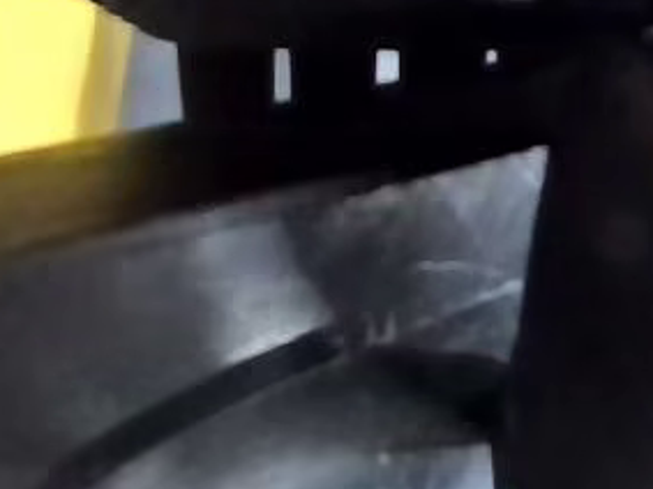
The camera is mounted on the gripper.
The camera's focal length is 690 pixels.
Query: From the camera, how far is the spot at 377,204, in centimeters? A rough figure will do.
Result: 7 cm
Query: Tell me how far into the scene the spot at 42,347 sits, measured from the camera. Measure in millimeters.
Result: 68 mm
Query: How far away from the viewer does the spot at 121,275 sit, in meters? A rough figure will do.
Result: 0.07 m
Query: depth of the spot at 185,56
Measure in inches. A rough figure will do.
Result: 3 in
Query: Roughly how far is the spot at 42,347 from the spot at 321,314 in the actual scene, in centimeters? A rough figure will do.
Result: 3 cm
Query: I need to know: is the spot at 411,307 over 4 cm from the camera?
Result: yes
